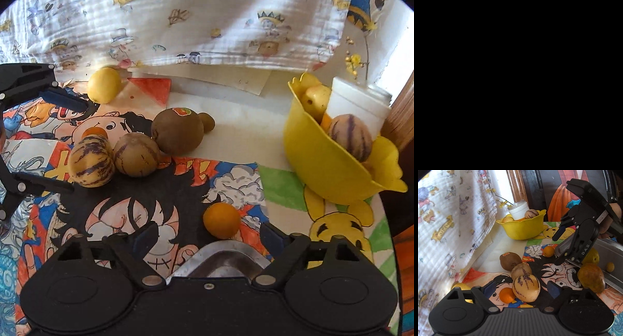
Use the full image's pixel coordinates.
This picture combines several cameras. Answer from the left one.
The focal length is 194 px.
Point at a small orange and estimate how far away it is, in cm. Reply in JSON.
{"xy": [222, 220], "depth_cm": 16.8}
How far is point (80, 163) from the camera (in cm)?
14.7
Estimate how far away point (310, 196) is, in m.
0.239
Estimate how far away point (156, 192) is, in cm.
19.6
